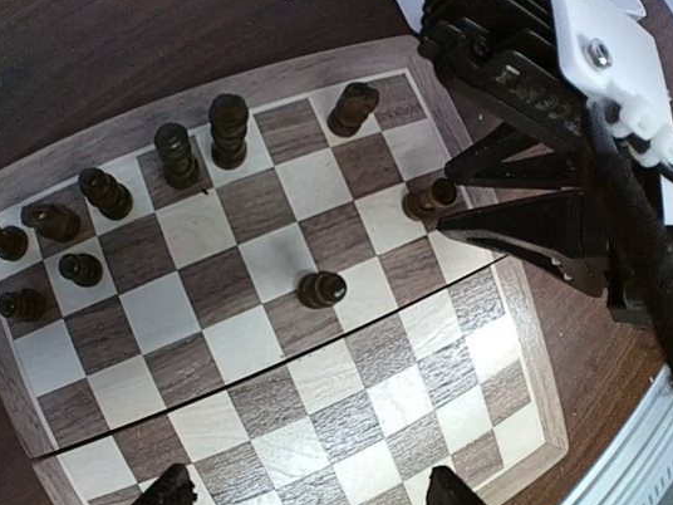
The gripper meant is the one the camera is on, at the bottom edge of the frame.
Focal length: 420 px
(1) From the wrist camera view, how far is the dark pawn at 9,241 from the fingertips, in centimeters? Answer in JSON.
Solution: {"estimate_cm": 16.7}
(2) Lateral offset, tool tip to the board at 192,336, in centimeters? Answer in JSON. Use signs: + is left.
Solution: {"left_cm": 5.5}
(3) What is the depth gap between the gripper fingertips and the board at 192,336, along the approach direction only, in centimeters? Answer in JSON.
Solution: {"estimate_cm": 9.6}
